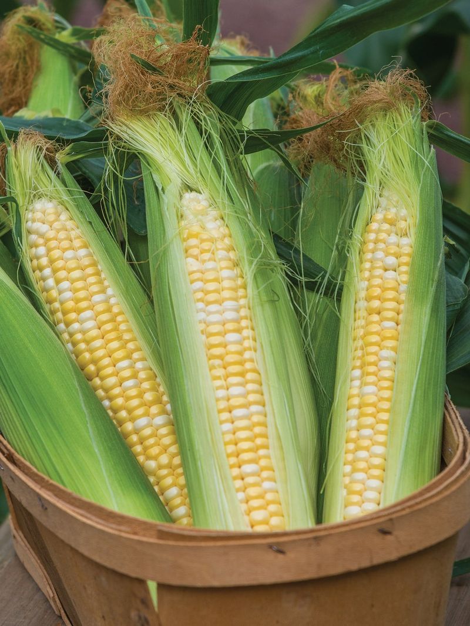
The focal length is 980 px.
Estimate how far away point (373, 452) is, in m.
0.418
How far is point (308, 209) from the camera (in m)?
0.525
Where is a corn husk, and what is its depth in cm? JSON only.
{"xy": [181, 327], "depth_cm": 42.2}
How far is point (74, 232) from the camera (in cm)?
47.2
